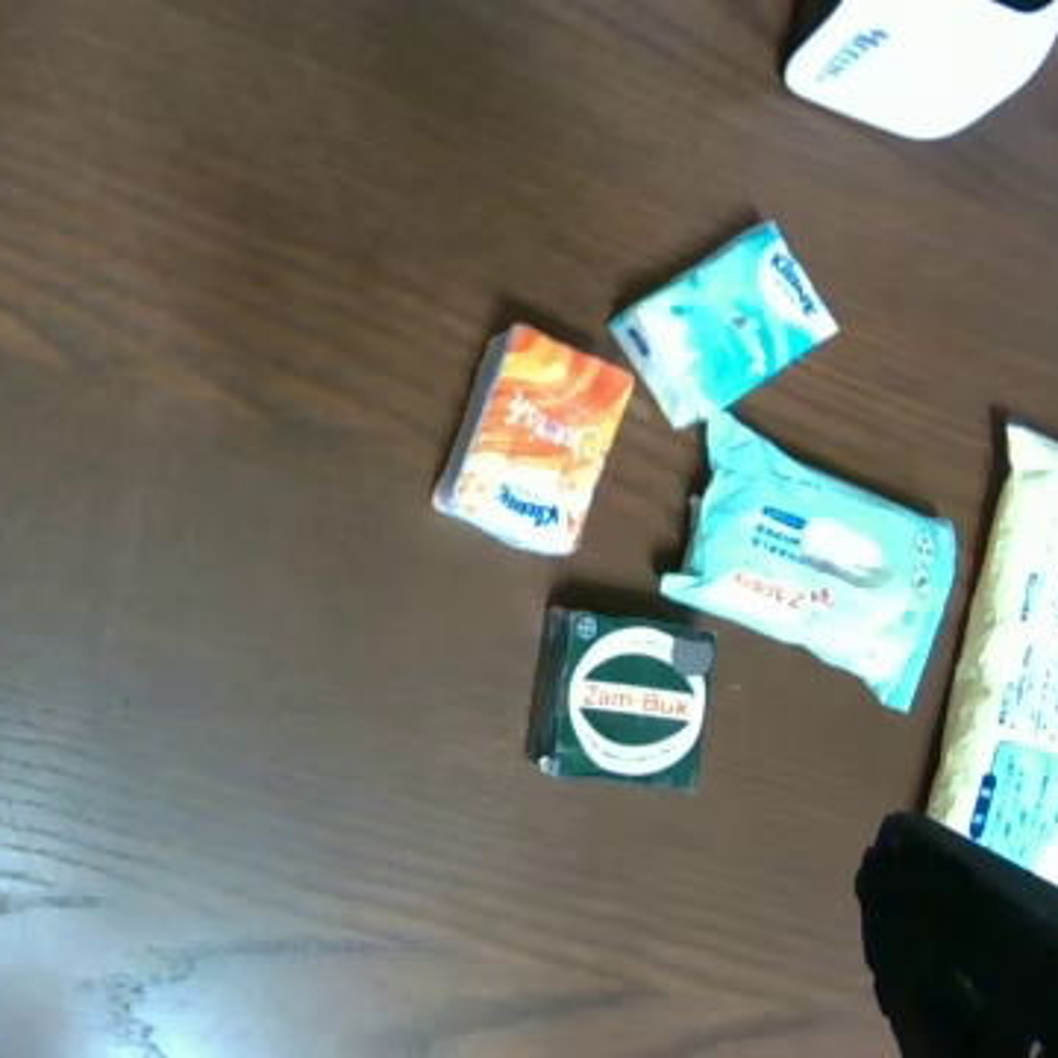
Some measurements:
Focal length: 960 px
approx. length of the small teal pack near (718, 333):
76mm
the small teal pack near (718, 333) width across:
51mm
the green box_width:
65mm
the orange packet - width:
54mm
the green box near (627, 665) to the orange packet near (548, 401) straight line:
104mm
